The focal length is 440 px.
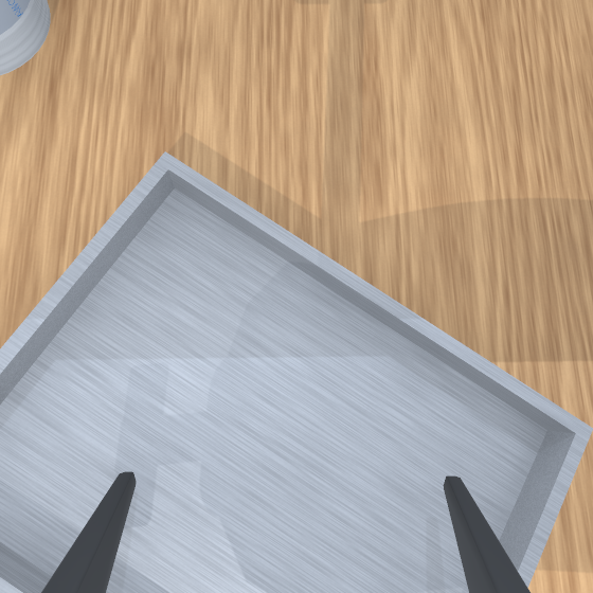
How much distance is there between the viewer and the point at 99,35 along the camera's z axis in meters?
0.174

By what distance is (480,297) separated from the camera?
169 mm

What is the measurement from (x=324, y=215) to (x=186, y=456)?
99 millimetres

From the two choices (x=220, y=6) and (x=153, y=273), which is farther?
(x=220, y=6)

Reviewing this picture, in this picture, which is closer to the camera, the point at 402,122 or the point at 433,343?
the point at 433,343

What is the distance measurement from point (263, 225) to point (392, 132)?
0.246ft

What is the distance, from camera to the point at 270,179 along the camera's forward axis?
0.557 ft

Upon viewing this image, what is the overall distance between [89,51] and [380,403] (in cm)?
17.5

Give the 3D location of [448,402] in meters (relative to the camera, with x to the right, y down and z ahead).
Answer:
(0.054, 0.038, 0.156)

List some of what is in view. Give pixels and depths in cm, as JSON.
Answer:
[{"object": "tray", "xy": [258, 416], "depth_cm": 14.7}]

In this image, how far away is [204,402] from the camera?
0.478 feet

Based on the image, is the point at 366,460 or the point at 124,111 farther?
the point at 124,111

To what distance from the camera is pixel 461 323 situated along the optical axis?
0.166 meters

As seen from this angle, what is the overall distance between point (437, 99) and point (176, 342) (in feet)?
0.484

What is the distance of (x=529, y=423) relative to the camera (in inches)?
6.21

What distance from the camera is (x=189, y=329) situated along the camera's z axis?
150 millimetres

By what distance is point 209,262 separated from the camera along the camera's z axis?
0.156 metres

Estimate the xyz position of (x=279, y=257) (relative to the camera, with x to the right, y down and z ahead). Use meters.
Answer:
(-0.006, -0.014, 0.160)
